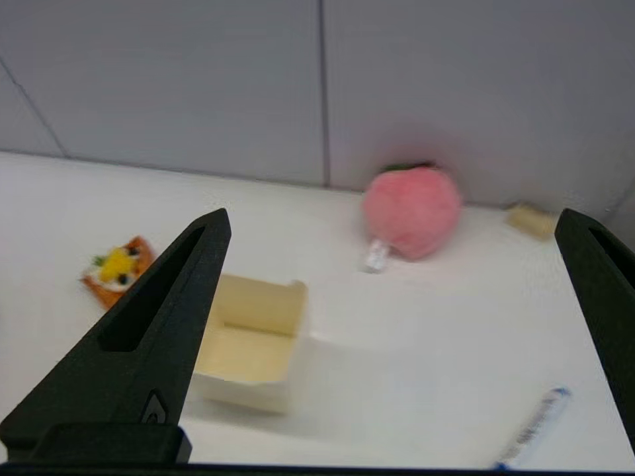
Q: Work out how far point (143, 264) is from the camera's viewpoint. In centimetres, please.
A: approx. 52.8cm
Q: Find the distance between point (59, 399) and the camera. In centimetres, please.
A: approx. 7.1cm
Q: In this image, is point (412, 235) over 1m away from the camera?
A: no
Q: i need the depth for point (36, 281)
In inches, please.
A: approx. 22.8in
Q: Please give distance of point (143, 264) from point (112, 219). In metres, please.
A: approx. 0.151m
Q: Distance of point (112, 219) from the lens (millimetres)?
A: approx. 639mm
